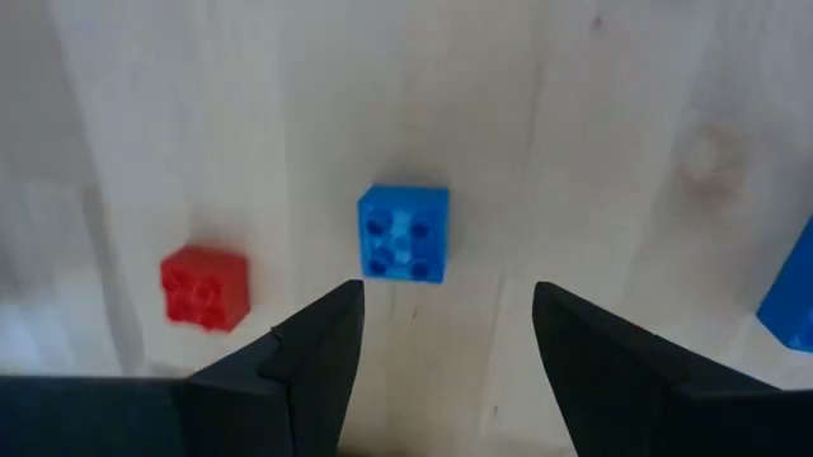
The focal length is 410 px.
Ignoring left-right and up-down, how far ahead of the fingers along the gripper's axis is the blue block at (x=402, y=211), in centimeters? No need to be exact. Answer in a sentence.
The forward offset of the blue block at (x=402, y=211) from the gripper's fingertips along the approach axis is 4cm.

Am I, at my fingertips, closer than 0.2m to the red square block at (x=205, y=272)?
yes

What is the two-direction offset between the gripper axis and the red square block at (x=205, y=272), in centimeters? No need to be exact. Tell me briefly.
Move 10cm to the left and 2cm down.

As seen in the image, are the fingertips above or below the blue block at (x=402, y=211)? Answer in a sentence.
In the image, the fingertips are below the blue block at (x=402, y=211).

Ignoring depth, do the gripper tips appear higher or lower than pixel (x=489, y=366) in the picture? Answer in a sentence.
In the picture, the gripper tips appear higher than pixel (x=489, y=366).

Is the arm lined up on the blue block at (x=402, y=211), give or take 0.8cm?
no

